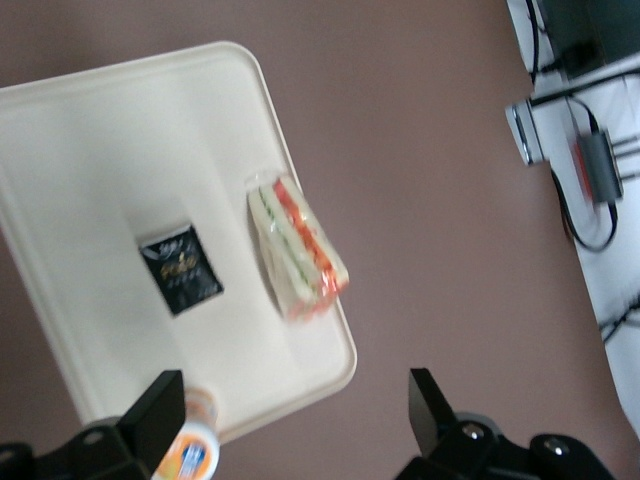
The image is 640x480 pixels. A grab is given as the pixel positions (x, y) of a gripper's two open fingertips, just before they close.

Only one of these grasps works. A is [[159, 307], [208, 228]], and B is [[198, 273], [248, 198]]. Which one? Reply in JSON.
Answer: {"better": "A", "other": "finger_hits_object"}

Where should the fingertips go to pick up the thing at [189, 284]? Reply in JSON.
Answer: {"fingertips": [[146, 285], [219, 252]]}

